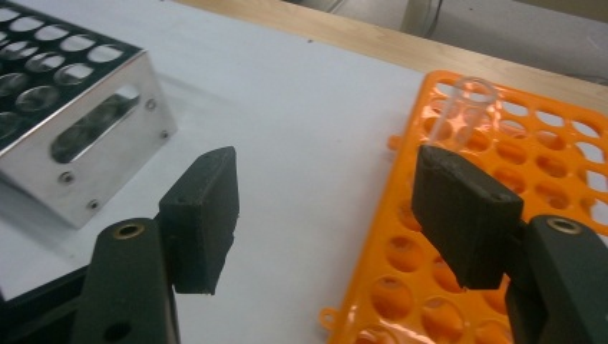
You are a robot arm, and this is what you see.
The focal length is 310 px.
Is the surface at [505, 108] farther from the camera than the surface at [489, 263], or is it the other way around? the surface at [505, 108]
Is the surface at [45, 63] farther from the camera than the surface at [402, 26], or is it the other way around? the surface at [402, 26]
Is the surface at [267, 298] farther from the camera than the surface at [304, 39], or is it the other way around? the surface at [304, 39]
What is the distance between the camera and the surface at [558, 181]? In m, please. roughly 0.174m
how far between the surface at [489, 263] and the surface at [45, 63]
In m, please. roughly 0.241m
